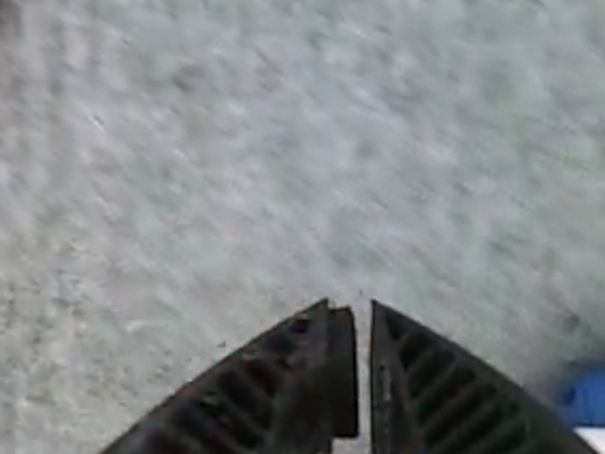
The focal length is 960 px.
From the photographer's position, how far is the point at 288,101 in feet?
0.631

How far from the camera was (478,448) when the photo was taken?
103 mm

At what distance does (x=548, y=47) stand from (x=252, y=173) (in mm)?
65

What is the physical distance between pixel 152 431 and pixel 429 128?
0.103m

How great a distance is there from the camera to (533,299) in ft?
0.677

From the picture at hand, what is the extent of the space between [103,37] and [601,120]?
9.9 cm

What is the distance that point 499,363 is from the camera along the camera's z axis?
0.214m

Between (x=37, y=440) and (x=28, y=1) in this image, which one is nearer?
(x=28, y=1)

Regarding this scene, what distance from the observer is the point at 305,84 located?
190mm

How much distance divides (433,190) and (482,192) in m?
0.010

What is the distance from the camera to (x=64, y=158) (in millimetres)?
202

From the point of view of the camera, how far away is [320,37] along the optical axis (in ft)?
0.610

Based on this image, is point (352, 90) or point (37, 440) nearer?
point (352, 90)

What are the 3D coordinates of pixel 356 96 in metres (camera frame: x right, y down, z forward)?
(0.011, -0.026, 0.190)

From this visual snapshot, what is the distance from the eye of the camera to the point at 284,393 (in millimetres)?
113

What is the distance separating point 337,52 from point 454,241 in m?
0.047

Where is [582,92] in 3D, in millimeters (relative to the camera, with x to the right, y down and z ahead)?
(55, -27, 186)

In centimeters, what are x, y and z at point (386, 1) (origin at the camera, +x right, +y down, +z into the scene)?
(1.6, -4.3, 18.2)

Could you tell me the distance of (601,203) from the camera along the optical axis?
0.195m

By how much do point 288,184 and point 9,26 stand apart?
6.1 centimetres
